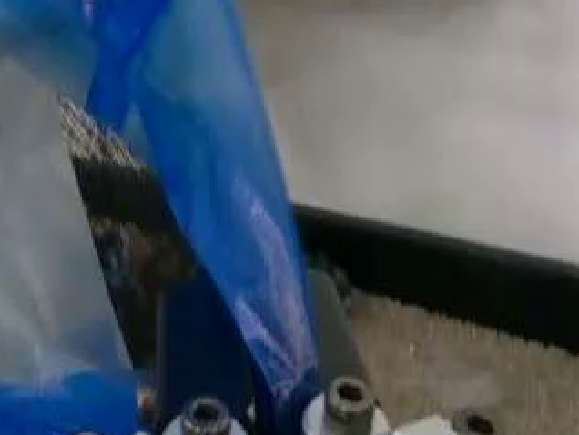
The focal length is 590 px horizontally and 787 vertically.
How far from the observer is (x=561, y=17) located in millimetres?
374

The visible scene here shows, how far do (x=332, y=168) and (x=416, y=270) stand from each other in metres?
0.085

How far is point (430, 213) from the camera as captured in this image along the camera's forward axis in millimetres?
455

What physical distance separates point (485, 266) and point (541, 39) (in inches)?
4.78

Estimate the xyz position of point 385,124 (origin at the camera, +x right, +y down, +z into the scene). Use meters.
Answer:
(0.065, -0.049, 0.445)

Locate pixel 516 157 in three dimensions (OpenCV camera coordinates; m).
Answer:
(0.141, -0.028, 0.413)

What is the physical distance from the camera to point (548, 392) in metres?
0.416

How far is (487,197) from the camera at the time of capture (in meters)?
0.432

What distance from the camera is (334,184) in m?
0.484

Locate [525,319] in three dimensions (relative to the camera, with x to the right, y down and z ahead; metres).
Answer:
(0.159, 0.054, 0.443)

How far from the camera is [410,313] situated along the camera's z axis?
47.5 cm

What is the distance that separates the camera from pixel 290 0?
1.456 ft

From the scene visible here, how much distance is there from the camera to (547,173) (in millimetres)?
410

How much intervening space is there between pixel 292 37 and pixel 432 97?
106mm

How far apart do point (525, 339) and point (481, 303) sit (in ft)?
0.108

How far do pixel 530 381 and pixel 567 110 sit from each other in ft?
0.437

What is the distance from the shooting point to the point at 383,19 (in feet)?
1.369
